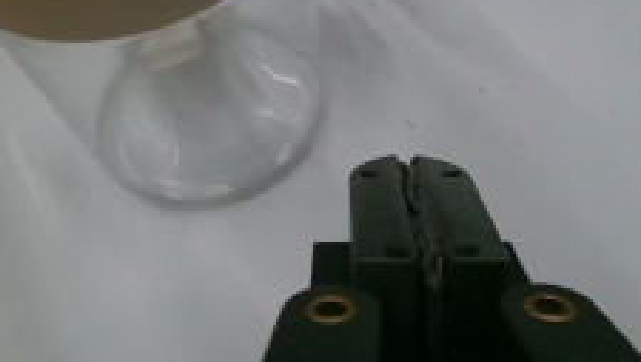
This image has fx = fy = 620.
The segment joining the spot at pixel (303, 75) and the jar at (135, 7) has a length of 3.7 inches.
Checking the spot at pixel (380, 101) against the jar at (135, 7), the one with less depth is the jar at (135, 7).
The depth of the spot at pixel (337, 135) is 7.9 inches.
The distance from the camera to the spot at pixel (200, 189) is 7.6 inches.
